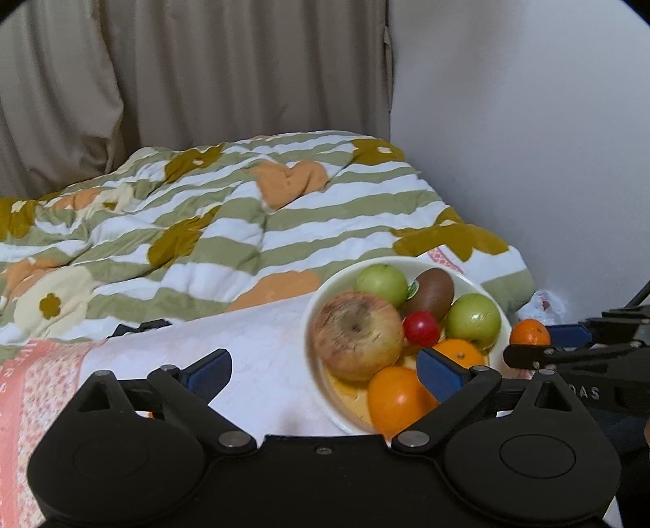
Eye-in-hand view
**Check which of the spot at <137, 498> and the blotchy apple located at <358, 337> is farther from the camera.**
The blotchy apple located at <358, 337>, it's more distant.

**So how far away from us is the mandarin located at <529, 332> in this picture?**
Somewhere near 18.9 centimeters.

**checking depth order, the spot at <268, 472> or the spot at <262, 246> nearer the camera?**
The spot at <268, 472> is in front.

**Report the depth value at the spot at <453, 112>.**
Roughly 78.8 centimeters from the viewpoint.

